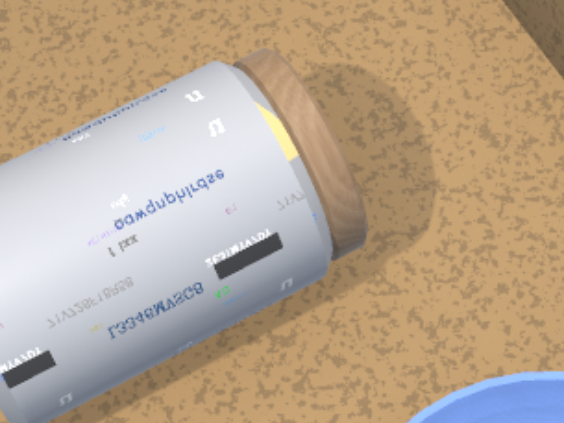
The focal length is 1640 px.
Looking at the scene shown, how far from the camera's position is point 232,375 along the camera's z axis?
608mm

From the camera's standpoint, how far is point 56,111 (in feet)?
2.211

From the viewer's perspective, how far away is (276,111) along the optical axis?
565mm

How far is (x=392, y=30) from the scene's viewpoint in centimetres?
68.0

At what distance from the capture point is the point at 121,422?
60.3cm

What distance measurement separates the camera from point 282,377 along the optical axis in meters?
0.606
